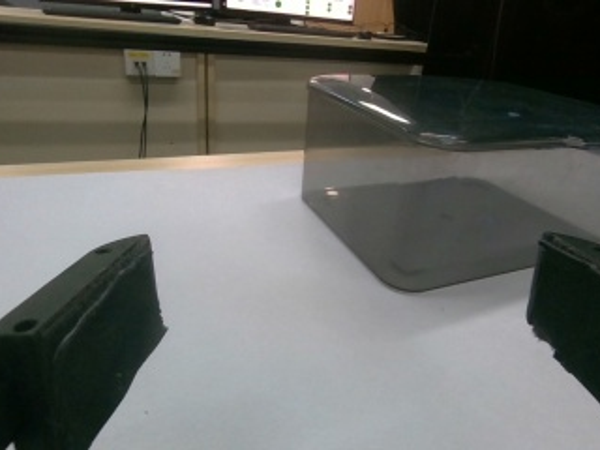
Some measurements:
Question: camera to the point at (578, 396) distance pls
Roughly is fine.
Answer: The camera is separated from the point at (578, 396) by 196 millimeters.

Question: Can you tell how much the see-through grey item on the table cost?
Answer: No, I can't tell its price from the photo.

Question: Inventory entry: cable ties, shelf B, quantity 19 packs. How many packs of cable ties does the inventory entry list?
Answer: The entry lists 19 packs of cable ties.

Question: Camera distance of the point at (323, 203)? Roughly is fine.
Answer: In this image, the depth of the point at (323, 203) is roughly 326 millimeters.

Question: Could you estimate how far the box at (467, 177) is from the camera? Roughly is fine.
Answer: The estimated depth of the box at (467, 177) from the camera is 222 millimeters.

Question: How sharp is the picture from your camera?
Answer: Somewhat soft and grainy.

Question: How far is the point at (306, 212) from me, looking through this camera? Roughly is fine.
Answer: Along the camera's viewing axis, the point at (306, 212) is 342 millimeters out.

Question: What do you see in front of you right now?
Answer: I see a clear, grey-tinted plastic box on a white surface between my dark gripper fingers, with a desk, screens and a wall socket behind it.

